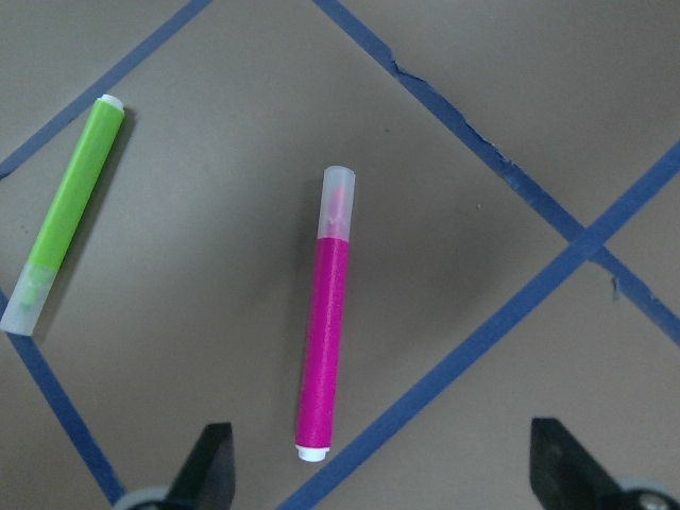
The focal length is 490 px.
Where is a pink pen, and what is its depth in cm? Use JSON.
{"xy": [317, 397], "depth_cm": 21.5}
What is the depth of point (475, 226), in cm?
23.2
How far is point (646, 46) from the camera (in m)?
0.237
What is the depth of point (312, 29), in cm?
26.8
